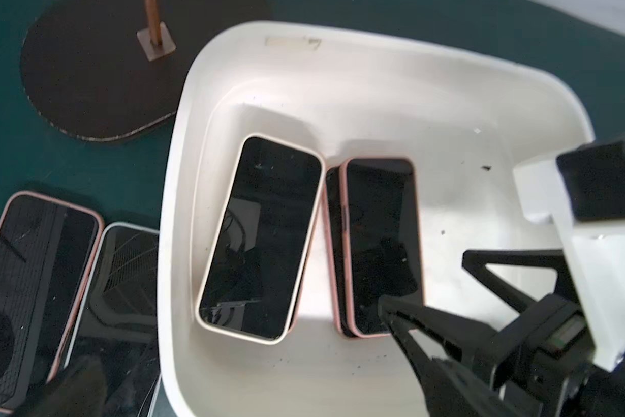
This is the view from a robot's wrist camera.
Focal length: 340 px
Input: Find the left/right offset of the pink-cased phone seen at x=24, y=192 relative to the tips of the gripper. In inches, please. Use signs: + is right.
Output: -7.6
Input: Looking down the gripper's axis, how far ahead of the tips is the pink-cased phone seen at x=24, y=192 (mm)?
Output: 180
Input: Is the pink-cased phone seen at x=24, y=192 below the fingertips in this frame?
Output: no
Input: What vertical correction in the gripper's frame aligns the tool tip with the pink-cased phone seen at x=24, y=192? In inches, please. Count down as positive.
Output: 1.6
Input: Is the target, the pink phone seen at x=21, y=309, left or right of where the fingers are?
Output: left
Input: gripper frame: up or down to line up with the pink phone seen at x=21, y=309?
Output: down
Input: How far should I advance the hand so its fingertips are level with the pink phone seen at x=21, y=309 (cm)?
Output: 13.5
